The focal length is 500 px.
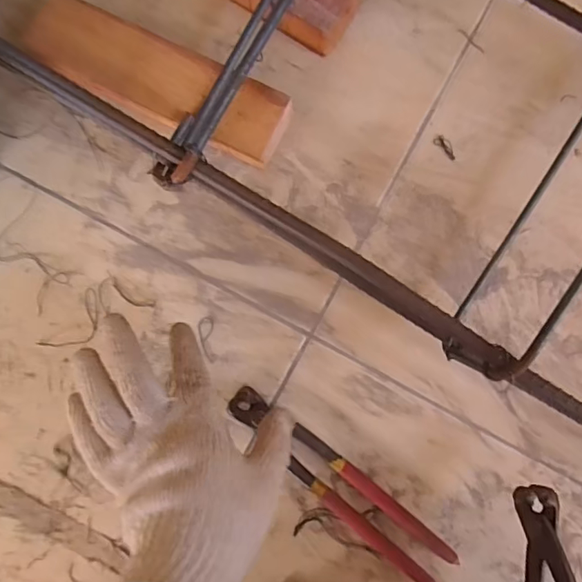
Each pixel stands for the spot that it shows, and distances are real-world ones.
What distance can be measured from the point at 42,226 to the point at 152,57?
176mm

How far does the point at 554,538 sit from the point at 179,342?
0.300 m

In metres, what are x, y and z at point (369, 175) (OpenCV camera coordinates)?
(0.070, -0.103, 0.439)

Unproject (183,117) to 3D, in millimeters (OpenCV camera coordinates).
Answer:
(-87, -141, 402)

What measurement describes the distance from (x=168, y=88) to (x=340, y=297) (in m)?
0.227

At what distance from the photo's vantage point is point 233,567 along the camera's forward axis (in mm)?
311

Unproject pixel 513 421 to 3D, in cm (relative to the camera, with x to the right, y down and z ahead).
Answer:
(19.1, 11.2, 42.6)

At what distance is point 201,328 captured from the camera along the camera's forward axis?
43.9cm

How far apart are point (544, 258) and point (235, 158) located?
11.17 inches

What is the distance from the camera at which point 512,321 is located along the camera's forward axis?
42.7cm

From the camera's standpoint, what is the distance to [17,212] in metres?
0.450

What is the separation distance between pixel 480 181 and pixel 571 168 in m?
0.082

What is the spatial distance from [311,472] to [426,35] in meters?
0.399

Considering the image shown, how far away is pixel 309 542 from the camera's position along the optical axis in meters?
0.429

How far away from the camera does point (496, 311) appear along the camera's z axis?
429 millimetres

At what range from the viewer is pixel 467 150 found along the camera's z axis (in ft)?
1.425

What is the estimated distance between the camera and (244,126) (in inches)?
16.02

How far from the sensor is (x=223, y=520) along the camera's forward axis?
0.317 metres
